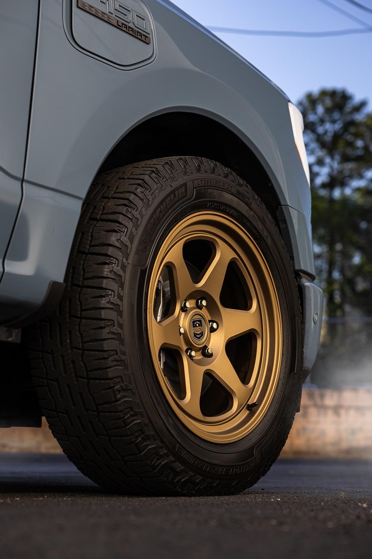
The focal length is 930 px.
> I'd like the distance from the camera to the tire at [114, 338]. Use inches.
It's about 82.0 in away.
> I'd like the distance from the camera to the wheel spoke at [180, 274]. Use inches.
It's about 93.1 in away.
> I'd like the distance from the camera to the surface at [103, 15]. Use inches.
It's about 86.3 in away.
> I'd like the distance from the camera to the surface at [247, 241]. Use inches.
It's about 99.5 in away.
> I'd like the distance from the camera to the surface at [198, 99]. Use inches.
It's about 94.4 in away.
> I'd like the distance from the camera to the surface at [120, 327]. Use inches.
It's about 82.6 in away.
